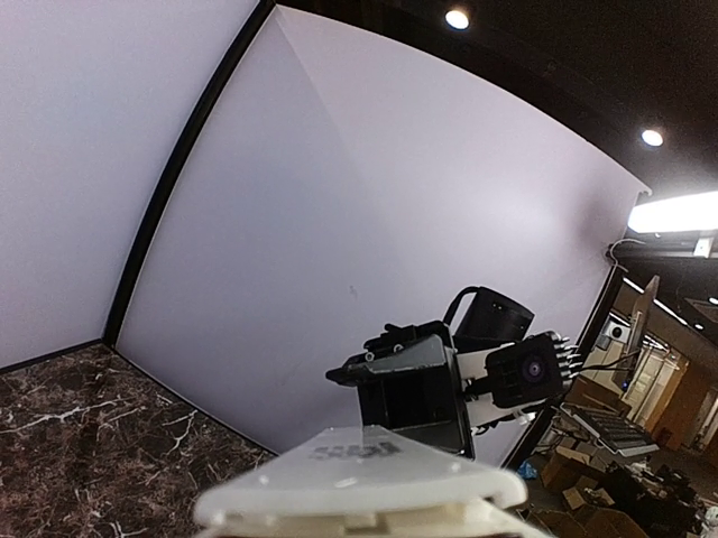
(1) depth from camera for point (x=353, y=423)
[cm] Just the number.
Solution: 81.3
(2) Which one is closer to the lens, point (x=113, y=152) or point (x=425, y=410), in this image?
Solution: point (x=425, y=410)
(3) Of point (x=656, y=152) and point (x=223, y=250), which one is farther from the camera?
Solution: point (x=656, y=152)
